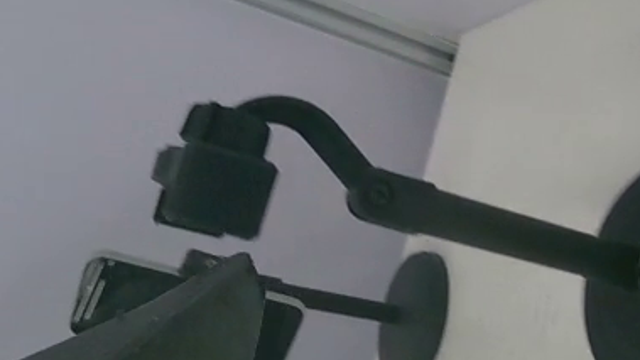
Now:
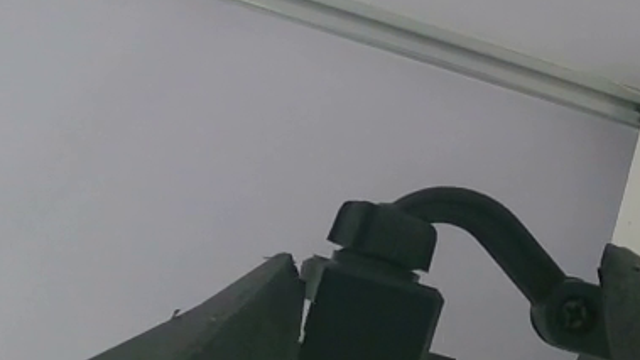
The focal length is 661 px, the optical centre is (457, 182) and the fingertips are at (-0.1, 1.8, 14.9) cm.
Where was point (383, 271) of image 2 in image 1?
[229, 150]
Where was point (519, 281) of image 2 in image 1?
[336, 170]
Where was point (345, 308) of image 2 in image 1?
[202, 173]
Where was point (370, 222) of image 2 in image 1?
[216, 120]
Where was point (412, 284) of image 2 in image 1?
[253, 158]
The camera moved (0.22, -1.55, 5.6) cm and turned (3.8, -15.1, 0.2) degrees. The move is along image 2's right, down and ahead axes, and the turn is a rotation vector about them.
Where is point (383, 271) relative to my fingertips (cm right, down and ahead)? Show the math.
In image 1: (229, 150)
Lens distortion: small
Without the rotation = (229, 150) rotated by (-3.8, 15.1, -0.2) degrees = (412, 195)
Disparity in y = 195 - 271 = -76 px
Pixels from centre = 195 - 182 = 13 px
Depth = (focal length * move down - pixels from centre * move ahead) / disparity = (661 * (-1.55) - 13 * 5.6) / (-76) = (-1024.55 - 72.8) / (-76) = -1097.35 / (-76) = 14.4 cm
Right of the camera = (x - centre x) * depth / focal length = (383 - 457) * 14.4 / 661 = -1.6 cm
Down from the camera = (y - centre y) * depth / focal length = (271 - 182) * 14.4 / 661 = 1.9 cm
Offset = (right, down, depth) - fingertips = (-1.6, 1.9, 14.4) - (-0.1, 1.8, 14.9) = (-1.5, 0.1, -0.5) cm
Between the fingers? yes
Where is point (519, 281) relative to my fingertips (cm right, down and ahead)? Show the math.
In image 1: (336, 170)
Lens distortion: small
Without the rotation = (336, 170) rotated by (-3.8, 15.1, -0.2) degrees = (512, 214)
Disparity in y = 214 - 281 = -67 px
Pixels from centre = 214 - 182 = 32 px
Depth = (focal length * move down - pixels from centre * move ahead) / disparity = (661 * (-1.55) - 32 * 5.6) / (-67) = (-1024.55 - 179.2) / (-67) = -1203.75 / (-67) = 18.0 cm
Right of the camera = (x - centre x) * depth / focal length = (519 - 457) * 18.0 / 661 = 1.7 cm
Down from the camera = (y - centre y) * depth / focal length = (281 - 182) * 18.0 / 661 = 2.7 cm
Offset = (right, down, depth) - fingertips = (1.7, 2.7, 18.0) - (-0.1, 1.8, 14.9) = (1.8, 0.9, 3.1) cm
Between the fingers? no
